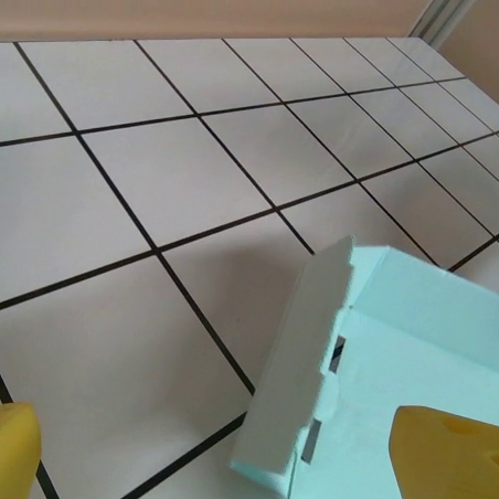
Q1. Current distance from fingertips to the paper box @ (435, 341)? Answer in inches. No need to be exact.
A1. Around 8 in.

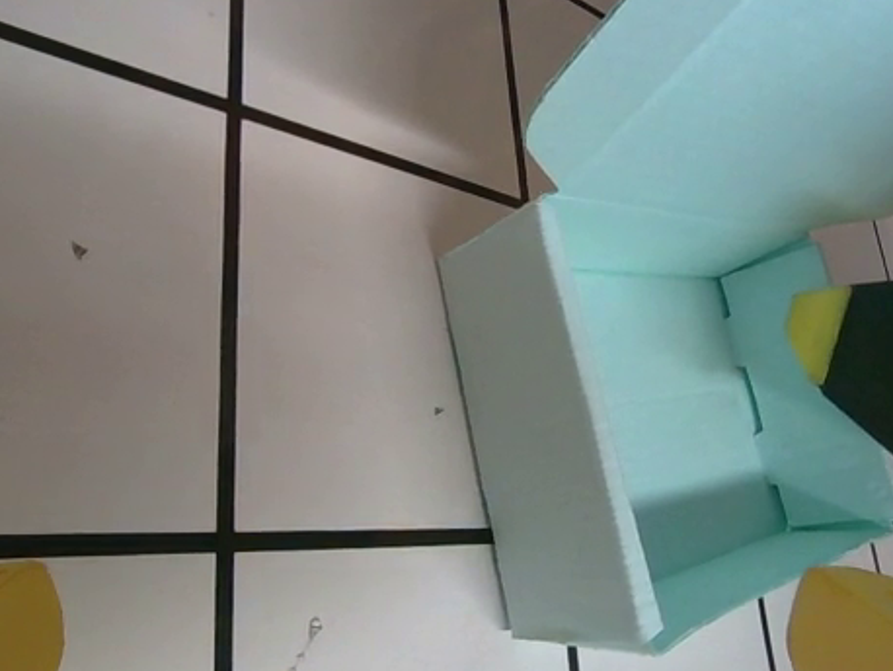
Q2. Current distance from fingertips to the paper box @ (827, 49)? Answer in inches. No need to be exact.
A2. Around 6 in.

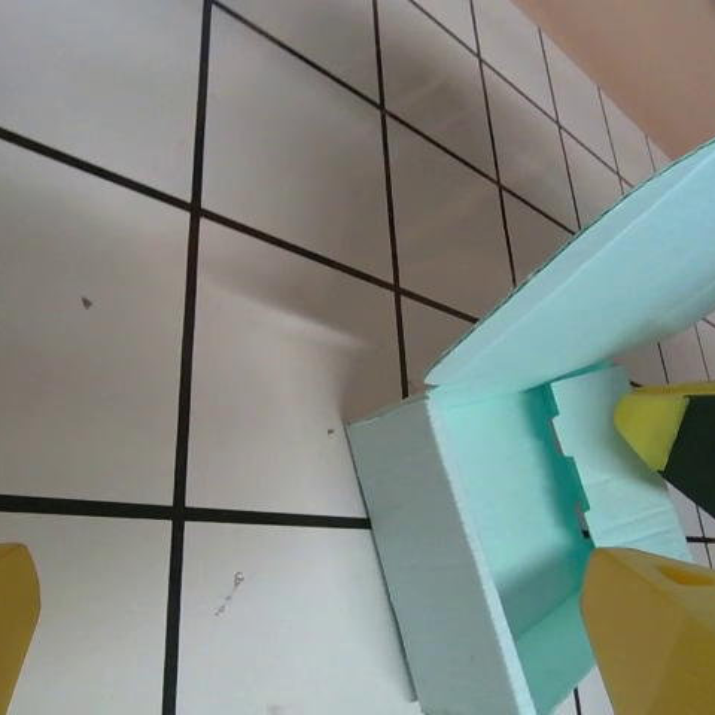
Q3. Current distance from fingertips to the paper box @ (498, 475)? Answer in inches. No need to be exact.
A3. Around 8 in.

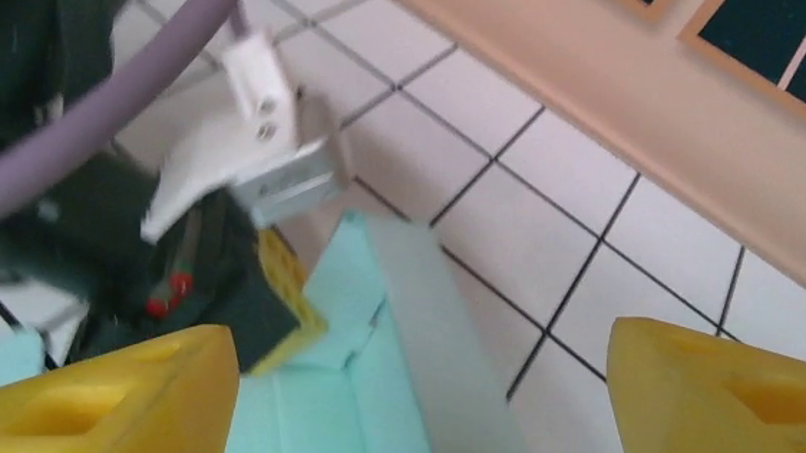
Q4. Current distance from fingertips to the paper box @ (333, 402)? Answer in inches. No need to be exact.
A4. Around 9 in.

